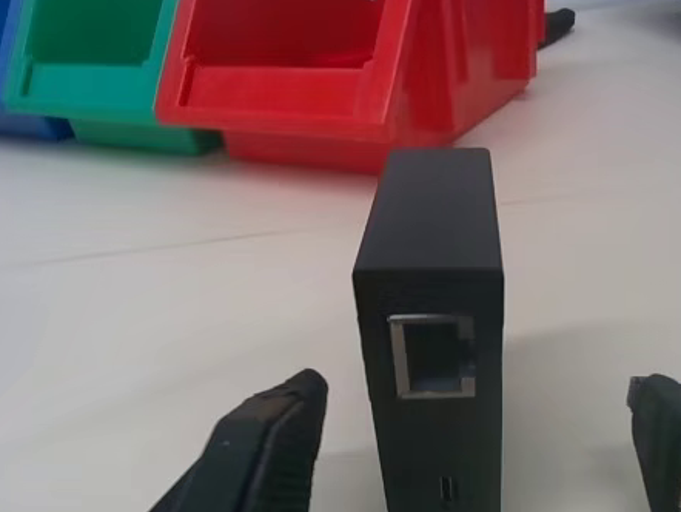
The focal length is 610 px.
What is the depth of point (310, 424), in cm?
9.8
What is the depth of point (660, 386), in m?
0.10
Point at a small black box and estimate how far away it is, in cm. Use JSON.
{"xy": [429, 278], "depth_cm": 8.2}
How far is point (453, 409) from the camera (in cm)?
9.1
